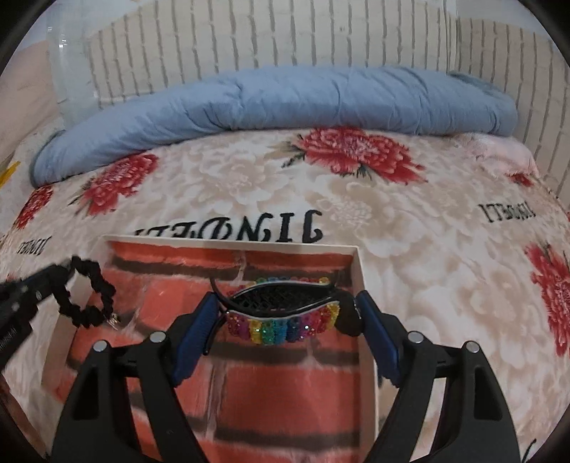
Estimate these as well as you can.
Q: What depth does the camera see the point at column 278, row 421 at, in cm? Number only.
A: 12.6
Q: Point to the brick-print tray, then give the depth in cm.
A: column 357, row 271, 20.0 cm
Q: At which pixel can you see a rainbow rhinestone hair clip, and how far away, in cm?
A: column 281, row 326, 9.7 cm
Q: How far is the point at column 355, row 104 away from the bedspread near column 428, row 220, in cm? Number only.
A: 36.5
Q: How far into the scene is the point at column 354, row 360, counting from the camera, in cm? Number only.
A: 15.9
